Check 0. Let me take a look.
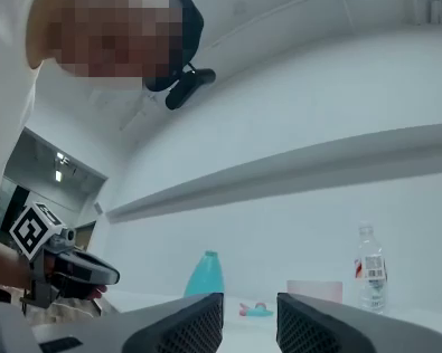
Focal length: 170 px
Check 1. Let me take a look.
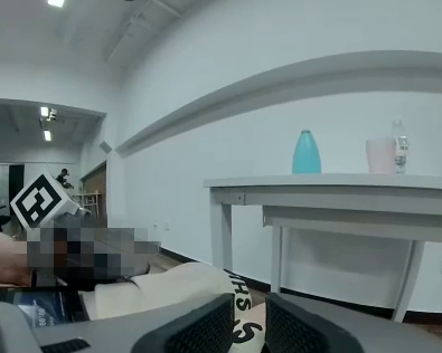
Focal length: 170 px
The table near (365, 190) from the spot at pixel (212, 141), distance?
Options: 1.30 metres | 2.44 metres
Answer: 1.30 metres
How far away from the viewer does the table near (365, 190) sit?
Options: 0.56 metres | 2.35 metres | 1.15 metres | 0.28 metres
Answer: 0.28 metres
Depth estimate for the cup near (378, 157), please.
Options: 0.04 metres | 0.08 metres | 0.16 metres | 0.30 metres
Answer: 0.30 metres
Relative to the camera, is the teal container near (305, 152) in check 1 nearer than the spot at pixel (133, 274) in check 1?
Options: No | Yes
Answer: No
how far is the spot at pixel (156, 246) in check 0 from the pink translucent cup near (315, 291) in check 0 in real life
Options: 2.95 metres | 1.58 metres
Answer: 1.58 metres
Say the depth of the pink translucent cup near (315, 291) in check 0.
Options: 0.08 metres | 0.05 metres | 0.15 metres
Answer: 0.15 metres
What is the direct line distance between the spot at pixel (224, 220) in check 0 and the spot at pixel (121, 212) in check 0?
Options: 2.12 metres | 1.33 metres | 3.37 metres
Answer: 2.12 metres
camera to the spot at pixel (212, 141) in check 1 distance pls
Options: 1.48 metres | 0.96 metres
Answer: 1.48 metres
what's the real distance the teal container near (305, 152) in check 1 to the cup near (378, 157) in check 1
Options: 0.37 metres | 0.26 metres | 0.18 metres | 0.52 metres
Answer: 0.18 metres
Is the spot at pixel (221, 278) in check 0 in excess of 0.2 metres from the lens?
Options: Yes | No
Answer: Yes
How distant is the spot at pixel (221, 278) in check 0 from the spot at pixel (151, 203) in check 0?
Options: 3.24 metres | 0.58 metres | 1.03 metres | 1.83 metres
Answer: 1.83 metres
